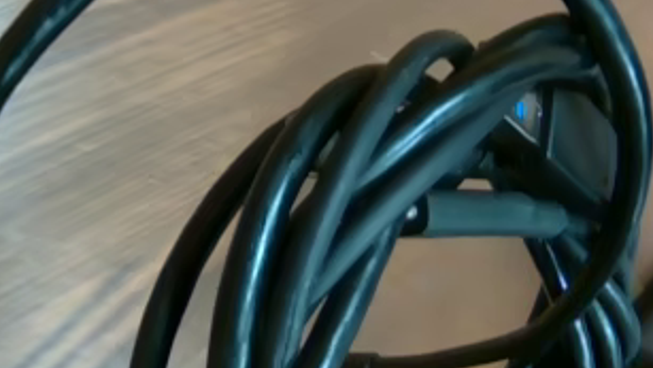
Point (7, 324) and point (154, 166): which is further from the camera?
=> point (154, 166)
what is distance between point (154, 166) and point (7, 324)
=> roughly 8.2 centimetres
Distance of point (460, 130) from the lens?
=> roughly 9.6 centimetres
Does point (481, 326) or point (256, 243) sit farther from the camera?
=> point (481, 326)
